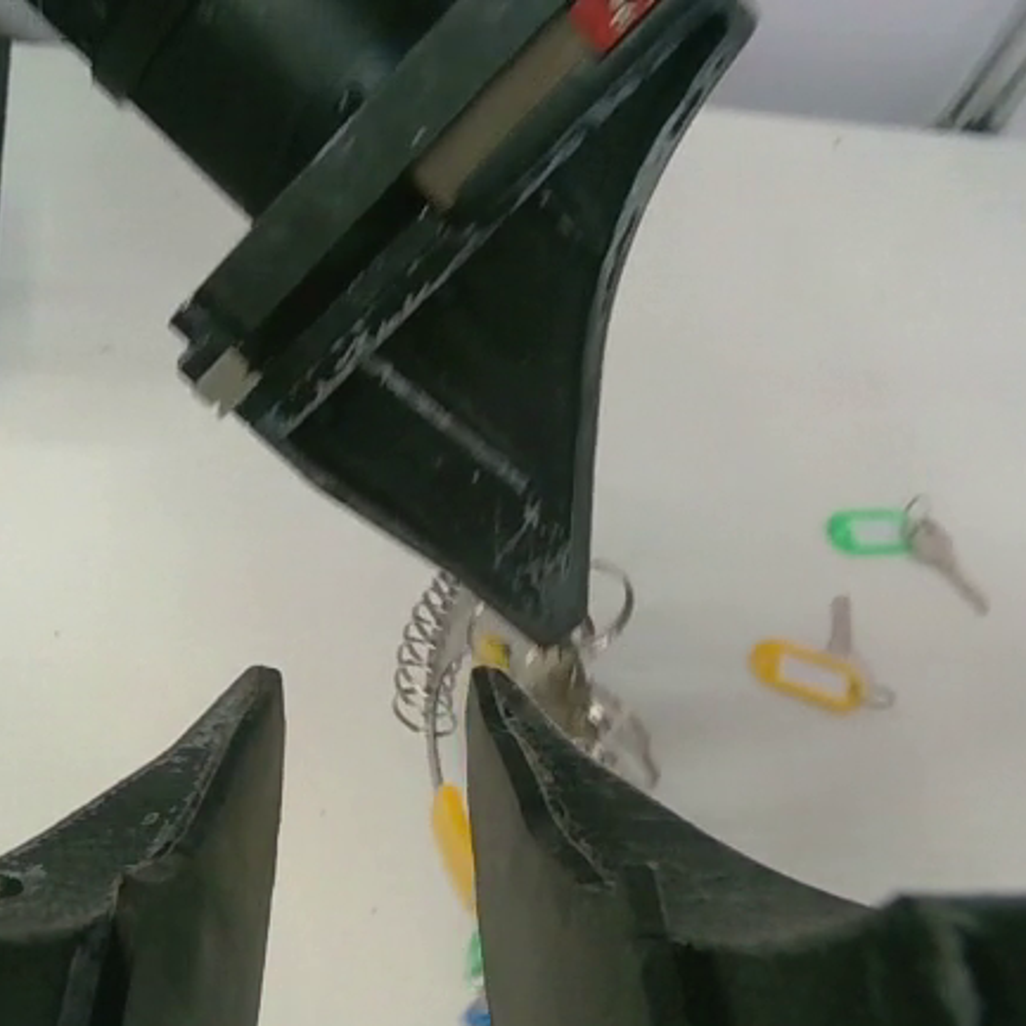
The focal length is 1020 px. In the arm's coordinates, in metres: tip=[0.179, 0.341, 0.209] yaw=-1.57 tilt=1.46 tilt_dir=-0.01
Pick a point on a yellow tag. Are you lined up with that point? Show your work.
Yellow tag: at (806, 674)
Going straight down, the gripper lands at: (271, 976)
Gap right in the image ≈ 0.219 m
Gap up in the image ≈ 0.130 m
Image right, in the arm's axes = (cos(yaw), sin(yaw)) = (cos(-1.57), sin(-1.57)) = (0.001, -1.000)
Image up, in the arm's axes = (-sin(yaw), cos(yaw)) = (1.000, 0.001)
Move = gap right · image right + gap up · image up = 0.219 · (0.001, -1.000) + 0.130 · (1.000, 0.001) = (0.130, -0.219) m
Goal = tip + move = (0.179, 0.341) + (0.130, -0.219) = (0.309, 0.122) m
Distance to move = √(0.130² + (-0.219)²) = 0.255 m
Lined up (within 0.02 m)? 0.255 ≥ 0.02, so no
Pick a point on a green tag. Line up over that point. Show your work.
Green tag: at (868, 531)
Going straight down, the gripper lands at: (271, 976)
Gap right in the image ≈ 0.272 m
Gap up in the image ≈ 0.211 m
Image right, in the arm's axes = (cos(yaw), sin(yaw)) = (cos(-1.57), sin(-1.57)) = (0.001, -1.000)
Image up, in the arm's axes = (-sin(yaw), cos(yaw)) = (1.000, 0.001)
Move = gap right · image right + gap up · image up = 0.272 · (0.001, -1.000) + 0.211 · (1.000, 0.001) = (0.211, -0.272) m
Goal = tip + move = (0.179, 0.341) + (0.211, -0.272) = (0.390, 0.069) m
Distance to move = √(0.211² + (-0.272)²) = 0.344 m
Lined up before moving (within 0.02 m)? 0.344 ≥ 0.02, so no
